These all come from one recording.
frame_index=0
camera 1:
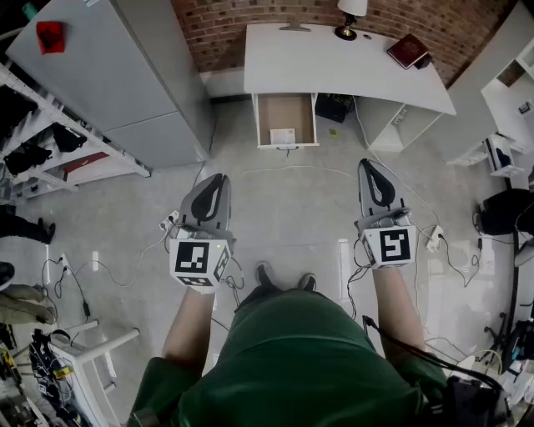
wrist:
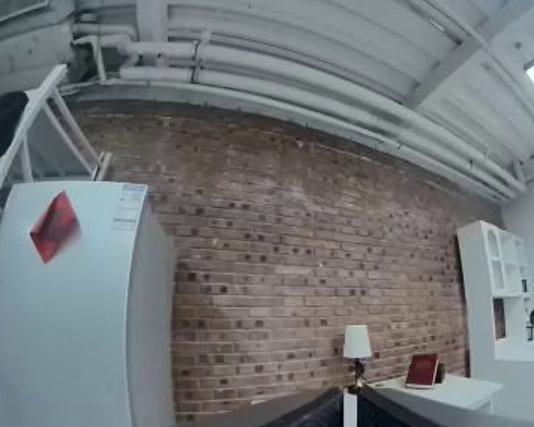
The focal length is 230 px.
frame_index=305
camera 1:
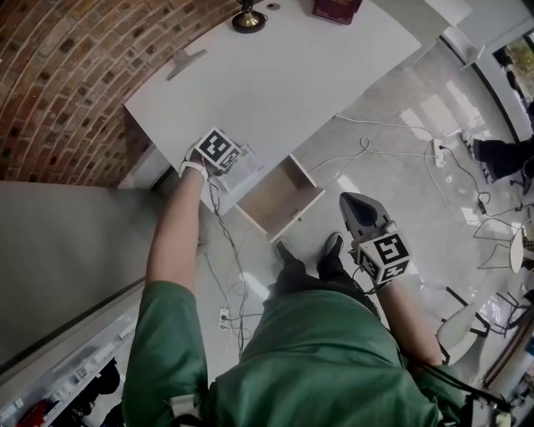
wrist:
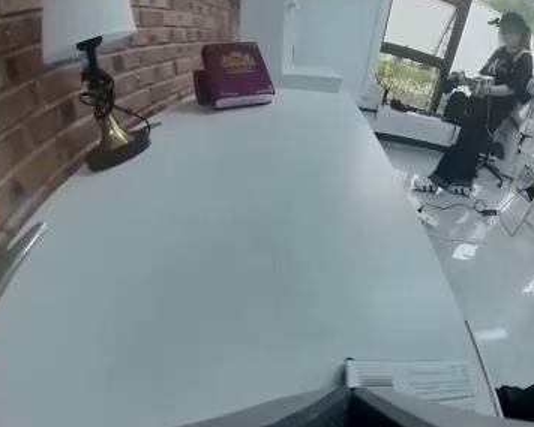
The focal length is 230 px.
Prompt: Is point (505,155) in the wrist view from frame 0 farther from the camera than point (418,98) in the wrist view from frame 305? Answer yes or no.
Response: no

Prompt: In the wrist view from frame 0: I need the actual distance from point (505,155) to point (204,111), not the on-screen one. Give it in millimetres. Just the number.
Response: 3098

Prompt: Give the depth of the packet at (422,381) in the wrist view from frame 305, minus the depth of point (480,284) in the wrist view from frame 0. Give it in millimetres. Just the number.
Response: -1074

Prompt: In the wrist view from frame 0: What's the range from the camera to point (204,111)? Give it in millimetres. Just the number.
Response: 1654

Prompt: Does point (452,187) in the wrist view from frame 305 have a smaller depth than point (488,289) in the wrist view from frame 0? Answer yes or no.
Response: no

